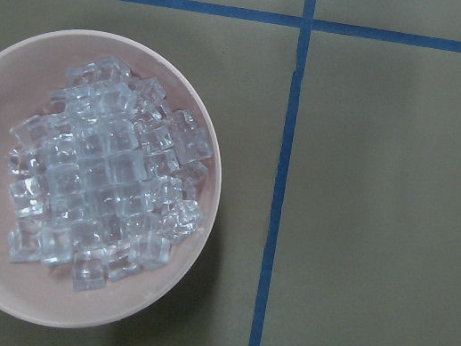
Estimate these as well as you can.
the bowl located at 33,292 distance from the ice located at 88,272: 3.8 centimetres.
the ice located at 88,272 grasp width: 2.3 centimetres.
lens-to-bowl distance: 30.0 centimetres.
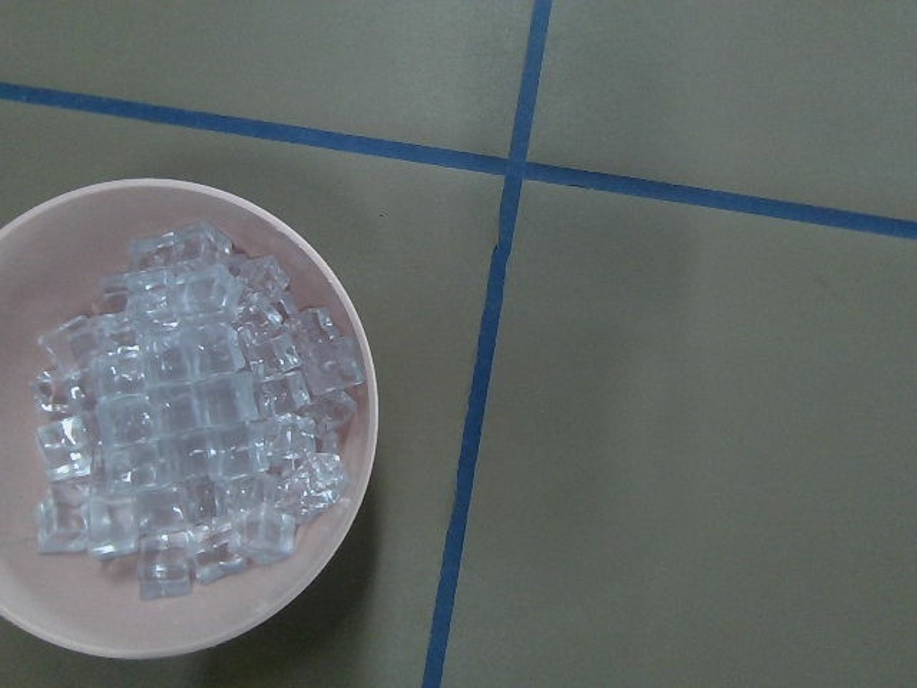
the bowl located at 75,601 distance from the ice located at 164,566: 3.8 centimetres.
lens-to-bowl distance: 29.9 centimetres.
